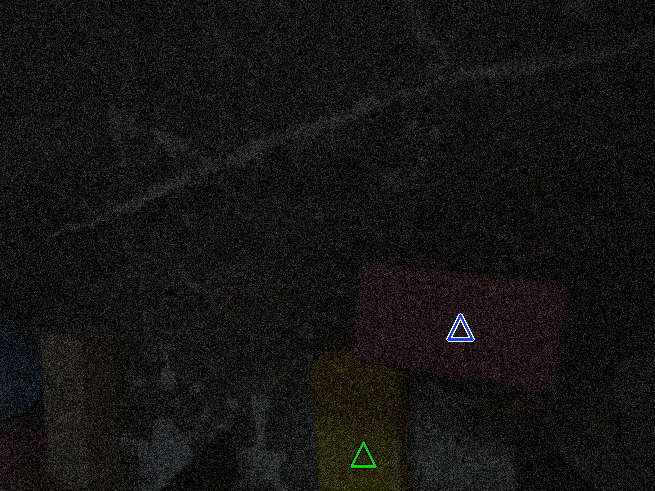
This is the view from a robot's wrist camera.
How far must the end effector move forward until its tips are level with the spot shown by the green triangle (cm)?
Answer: 0.9 centimeters
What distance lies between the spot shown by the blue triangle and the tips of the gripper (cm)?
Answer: 4.2 centimeters
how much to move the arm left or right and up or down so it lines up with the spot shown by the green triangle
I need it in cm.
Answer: left 0.4 centimeters; down 1.4 centimeters
